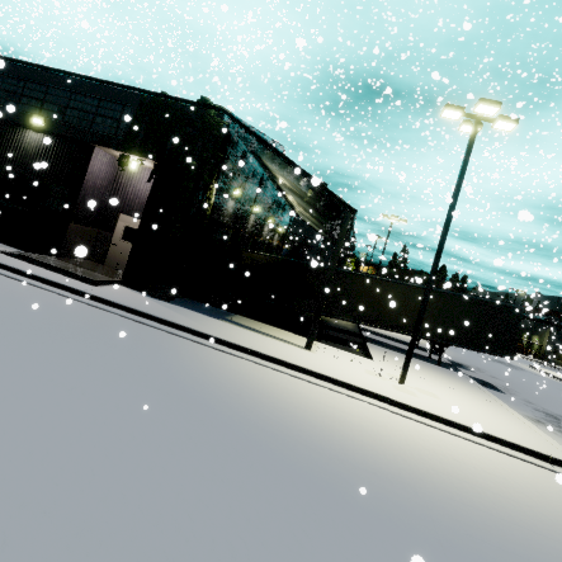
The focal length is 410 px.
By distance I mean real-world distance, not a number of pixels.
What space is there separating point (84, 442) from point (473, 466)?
8222mm

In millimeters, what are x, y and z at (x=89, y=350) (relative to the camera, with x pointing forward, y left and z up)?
(8774, 4127, -1461)

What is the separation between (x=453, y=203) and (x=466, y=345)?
34.8 ft

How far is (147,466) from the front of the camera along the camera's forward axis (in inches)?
215

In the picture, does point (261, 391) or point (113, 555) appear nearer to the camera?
point (113, 555)

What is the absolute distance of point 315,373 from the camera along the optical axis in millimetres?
12330

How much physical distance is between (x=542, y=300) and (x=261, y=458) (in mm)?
81547

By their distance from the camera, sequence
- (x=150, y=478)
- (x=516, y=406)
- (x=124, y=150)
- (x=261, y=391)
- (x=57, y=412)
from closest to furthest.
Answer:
(x=150, y=478) → (x=57, y=412) → (x=261, y=391) → (x=124, y=150) → (x=516, y=406)

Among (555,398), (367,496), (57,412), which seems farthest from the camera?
(555,398)

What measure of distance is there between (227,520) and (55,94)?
18627 mm

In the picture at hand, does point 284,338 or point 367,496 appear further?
point 284,338

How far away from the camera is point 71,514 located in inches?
167

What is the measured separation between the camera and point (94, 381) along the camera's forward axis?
24.2 feet

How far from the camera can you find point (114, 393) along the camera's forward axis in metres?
7.19

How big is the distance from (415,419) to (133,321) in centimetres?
851

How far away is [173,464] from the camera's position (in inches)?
223

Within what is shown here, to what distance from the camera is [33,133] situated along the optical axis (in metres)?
16.8

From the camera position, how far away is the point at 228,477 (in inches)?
230

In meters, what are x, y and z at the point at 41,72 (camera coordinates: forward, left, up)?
(16.71, 10.61, 9.21)

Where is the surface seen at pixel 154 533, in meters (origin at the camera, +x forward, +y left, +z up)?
(4.37, 1.30, -2.54)

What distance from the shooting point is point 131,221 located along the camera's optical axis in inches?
725

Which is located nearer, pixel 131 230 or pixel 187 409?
pixel 187 409

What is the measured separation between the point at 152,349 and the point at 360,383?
20.4 ft
